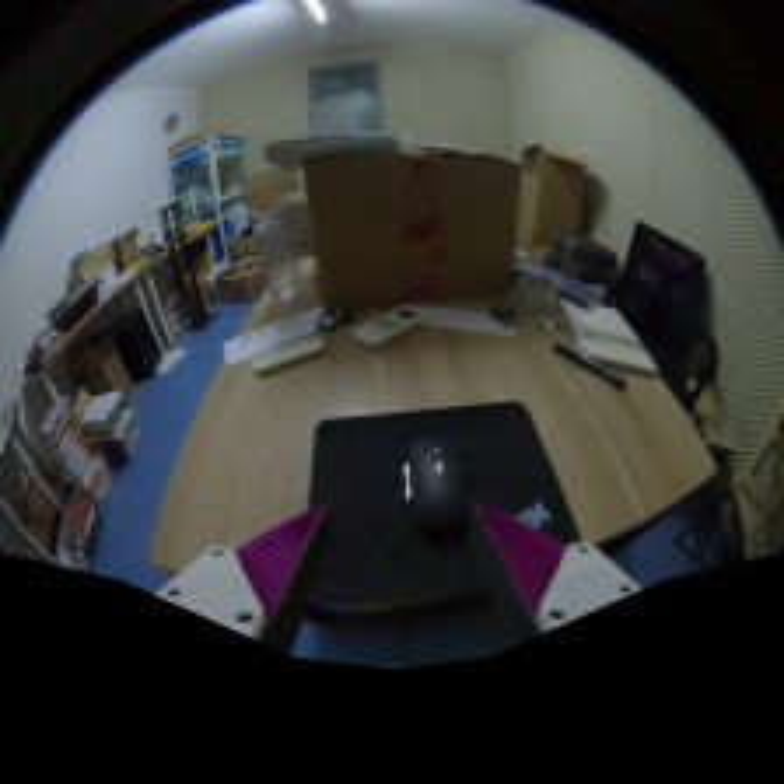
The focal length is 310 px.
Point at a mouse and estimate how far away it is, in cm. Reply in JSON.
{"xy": [442, 505], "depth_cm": 23.9}
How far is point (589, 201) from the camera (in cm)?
159.5
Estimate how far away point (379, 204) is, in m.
0.457
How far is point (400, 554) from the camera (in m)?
0.239
